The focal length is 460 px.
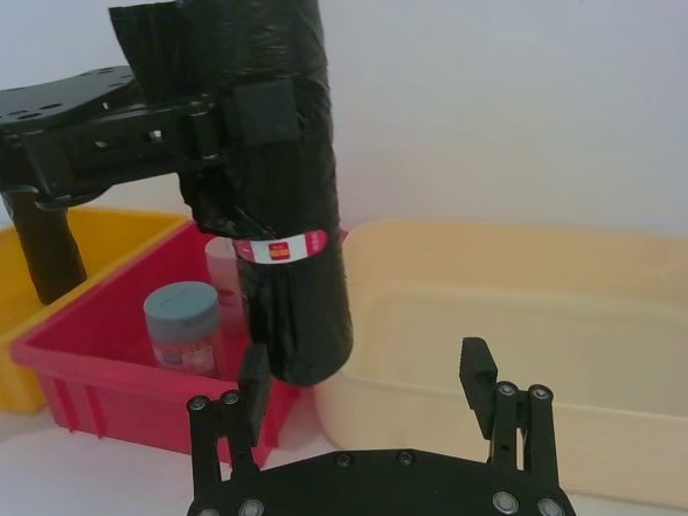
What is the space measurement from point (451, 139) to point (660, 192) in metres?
0.209

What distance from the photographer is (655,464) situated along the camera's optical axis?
24.7 centimetres

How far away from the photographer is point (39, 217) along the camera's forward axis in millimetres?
416

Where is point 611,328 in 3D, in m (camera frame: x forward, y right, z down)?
(0.428, 0.252, 0.066)

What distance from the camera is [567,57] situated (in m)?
0.405

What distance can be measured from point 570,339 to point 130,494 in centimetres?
37.0

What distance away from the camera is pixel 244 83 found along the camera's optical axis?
144 mm

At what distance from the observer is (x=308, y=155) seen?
0.532 ft

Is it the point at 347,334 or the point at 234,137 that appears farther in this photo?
the point at 347,334

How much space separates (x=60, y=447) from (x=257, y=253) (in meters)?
0.243

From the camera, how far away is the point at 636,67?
1.301 ft

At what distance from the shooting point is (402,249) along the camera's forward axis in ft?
1.547

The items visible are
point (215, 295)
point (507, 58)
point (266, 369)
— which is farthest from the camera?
point (507, 58)

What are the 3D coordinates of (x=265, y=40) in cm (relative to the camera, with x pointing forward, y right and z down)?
(14.1, -2.4, -6.8)

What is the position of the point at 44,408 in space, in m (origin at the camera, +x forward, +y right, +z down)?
(0.333, -0.218, 0.109)

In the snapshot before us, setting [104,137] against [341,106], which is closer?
[104,137]

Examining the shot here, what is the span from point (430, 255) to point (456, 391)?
0.244 metres

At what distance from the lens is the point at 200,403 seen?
144 millimetres

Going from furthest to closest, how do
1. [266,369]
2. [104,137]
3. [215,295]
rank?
[215,295]
[266,369]
[104,137]

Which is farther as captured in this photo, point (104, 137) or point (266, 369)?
point (266, 369)

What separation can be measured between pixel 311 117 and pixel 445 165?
34.5cm

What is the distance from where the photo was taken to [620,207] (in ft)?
1.504

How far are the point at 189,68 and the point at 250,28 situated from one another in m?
0.025
